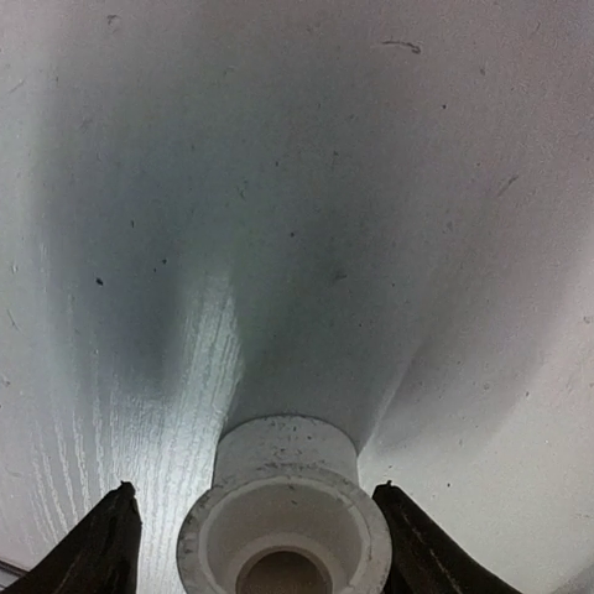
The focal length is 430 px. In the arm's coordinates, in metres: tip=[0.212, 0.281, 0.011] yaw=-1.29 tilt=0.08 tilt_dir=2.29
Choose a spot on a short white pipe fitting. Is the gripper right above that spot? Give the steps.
Short white pipe fitting: pixel (284, 522)
Going straight down, the gripper lands at: (264, 460)
Error right in the image ~ 0.005 m
Error up in the image ~ 0.020 m (measured parallel to the ground, though from here the point appears below the landing spot)
Image right, in the arm's axes = (cos(yaw), sin(yaw)) = (cos(-1.29), sin(-1.29)) = (0.277, -0.961)
Image up, in the arm's axes = (-sin(yaw), cos(yaw)) = (0.961, 0.277)
Move = error right * image right + error up * image up = 0.005 * (0.277, -0.961) + 0.020 * (0.961, 0.277) = (0.021, 0.001) m
New position = tip + move = (0.212, 0.281) + (0.021, 0.001) = (0.233, 0.282) m
Distance to move = sqrt(0.021**2 + 0.001**2) = 0.021 m
Lined up (within 0.02 m)? 0.021 >= 0.02, so no
